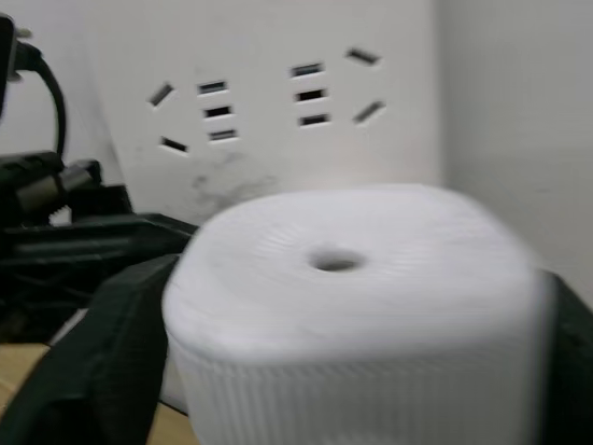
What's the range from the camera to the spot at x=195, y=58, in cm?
Its depth is about 10.9 cm.

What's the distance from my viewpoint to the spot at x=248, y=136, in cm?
The camera is 11.4 cm from the spot at x=248, y=136.

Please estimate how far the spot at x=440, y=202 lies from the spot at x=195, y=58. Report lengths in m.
The distance is about 0.071 m.

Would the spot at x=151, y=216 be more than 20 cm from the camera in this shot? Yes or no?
no

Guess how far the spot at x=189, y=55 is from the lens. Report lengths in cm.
Its depth is about 10.8 cm.

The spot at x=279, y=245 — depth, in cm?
About 8.0 cm from the camera.

